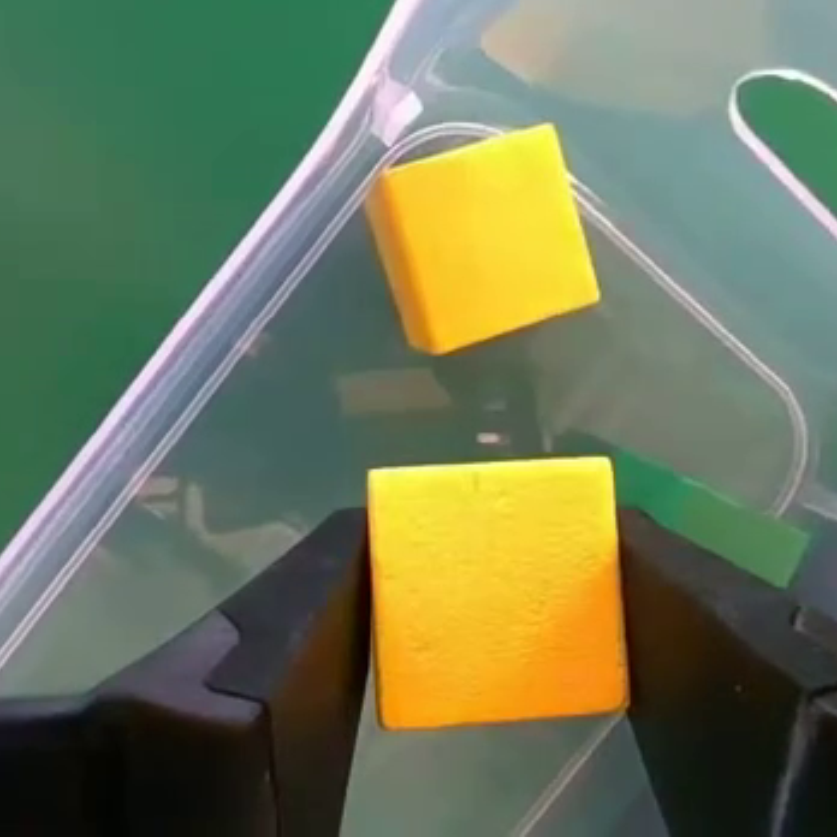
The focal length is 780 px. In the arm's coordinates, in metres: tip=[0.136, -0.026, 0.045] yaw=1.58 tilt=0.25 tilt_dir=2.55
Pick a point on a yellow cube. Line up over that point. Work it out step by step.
Yellow cube: at (494, 590)
Spot straight below the gripper: (495, 537)
Offset right in the picture: about -0.004 m
Offset up in the picture: about 0.000 m
Picture right, in the arm's axes = (cos(yaw), sin(yaw)) = (cos(1.58), sin(1.58)) = (-0.009, 1.000)
Picture up, in the arm's axes = (-sin(yaw), cos(yaw)) = (-1.000, -0.009)
Move = offset right * picture right + offset up * picture up = -0.004 * (-0.009, 1.000) + 0.000 * (-1.000, -0.009) = (0.000, -0.004) m
Target = tip + move = (0.136, -0.026) + (0.000, -0.004) = (0.136, -0.030) m
Distance to move = sqrt(0.000^2 + (-0.004)^2) = 0.004 m
Lined up already (within 0.02 m)? 0.004 < 0.02, so yes
